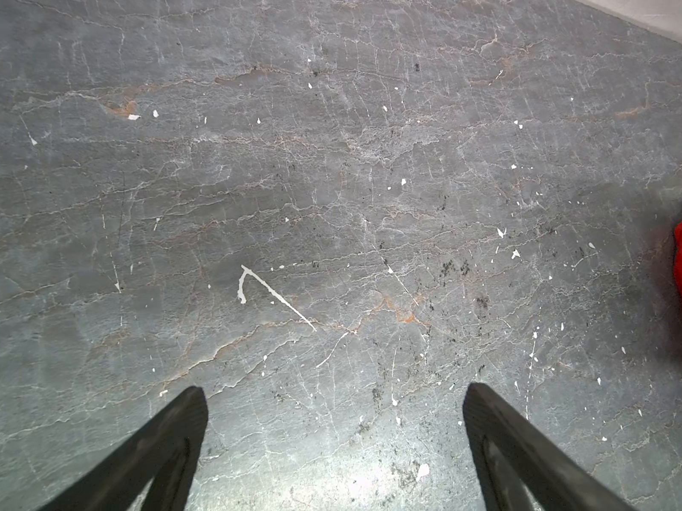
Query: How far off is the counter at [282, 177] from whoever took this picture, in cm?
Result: It's 23 cm away.
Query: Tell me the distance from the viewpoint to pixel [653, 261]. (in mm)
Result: About 350 mm.
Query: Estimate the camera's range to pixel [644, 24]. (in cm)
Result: I'd say 47 cm.
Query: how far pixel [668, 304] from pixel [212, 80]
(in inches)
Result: Somewhere around 21 in.
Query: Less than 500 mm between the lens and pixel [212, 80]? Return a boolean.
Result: True
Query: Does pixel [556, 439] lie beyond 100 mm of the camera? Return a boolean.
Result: True
